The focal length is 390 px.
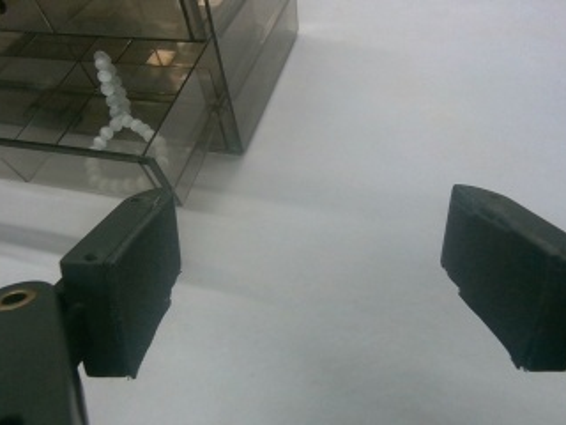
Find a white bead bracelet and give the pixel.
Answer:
(117,107)

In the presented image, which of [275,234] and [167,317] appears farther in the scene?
[275,234]

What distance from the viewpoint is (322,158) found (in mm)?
215

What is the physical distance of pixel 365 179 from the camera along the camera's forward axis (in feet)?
0.67

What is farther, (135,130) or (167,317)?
(135,130)

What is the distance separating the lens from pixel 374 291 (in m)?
0.17

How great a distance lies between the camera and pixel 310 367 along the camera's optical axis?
150mm

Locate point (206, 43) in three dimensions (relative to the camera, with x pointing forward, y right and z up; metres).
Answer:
(0.163, -0.033, 0.072)

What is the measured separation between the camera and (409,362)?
148mm

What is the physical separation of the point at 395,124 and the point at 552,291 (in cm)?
17.1

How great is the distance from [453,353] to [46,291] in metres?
0.14

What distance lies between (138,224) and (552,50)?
29.4 cm

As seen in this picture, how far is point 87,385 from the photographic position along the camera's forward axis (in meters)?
0.15

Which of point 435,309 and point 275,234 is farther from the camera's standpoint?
point 275,234

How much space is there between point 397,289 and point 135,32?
16.0 centimetres

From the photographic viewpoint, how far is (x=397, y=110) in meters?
0.23

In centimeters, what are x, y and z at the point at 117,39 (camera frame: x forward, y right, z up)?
(18.2, -7.9, 8.2)

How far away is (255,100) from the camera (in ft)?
0.73
